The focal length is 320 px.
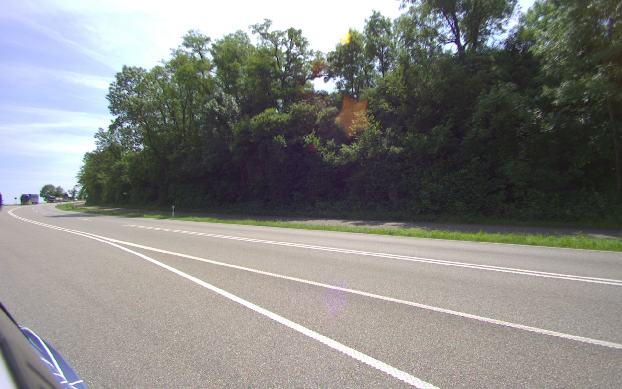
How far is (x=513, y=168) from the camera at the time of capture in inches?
658

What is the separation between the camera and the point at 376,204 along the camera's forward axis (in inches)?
866

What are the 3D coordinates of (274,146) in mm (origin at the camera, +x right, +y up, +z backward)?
(-2587, 3673, -26069)

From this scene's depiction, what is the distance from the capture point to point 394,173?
823 inches

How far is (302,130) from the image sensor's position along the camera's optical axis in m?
29.0

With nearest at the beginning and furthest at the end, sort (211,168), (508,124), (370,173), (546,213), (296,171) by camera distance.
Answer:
(546,213) → (508,124) → (370,173) → (296,171) → (211,168)

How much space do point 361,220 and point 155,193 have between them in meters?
39.3

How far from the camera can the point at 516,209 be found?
1642 centimetres

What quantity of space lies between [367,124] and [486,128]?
24.4 ft

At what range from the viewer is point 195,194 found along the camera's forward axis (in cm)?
3804

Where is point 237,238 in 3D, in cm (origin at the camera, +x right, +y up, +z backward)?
(-253, -161, -1196)

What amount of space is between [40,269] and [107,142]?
6456 cm

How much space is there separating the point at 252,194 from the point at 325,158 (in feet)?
36.7

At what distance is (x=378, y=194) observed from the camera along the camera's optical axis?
22187 millimetres

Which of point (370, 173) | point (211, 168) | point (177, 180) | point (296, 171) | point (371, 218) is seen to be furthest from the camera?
point (177, 180)

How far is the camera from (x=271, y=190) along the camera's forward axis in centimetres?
2890

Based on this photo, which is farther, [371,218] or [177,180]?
[177,180]

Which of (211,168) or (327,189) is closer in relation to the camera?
(327,189)

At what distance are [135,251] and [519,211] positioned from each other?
57.0 feet

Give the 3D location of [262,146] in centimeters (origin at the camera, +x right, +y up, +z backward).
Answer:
(-361, 376, -2665)

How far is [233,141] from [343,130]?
1062 centimetres

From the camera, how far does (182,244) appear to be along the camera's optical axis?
1051 cm

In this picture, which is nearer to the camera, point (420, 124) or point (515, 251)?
point (515, 251)
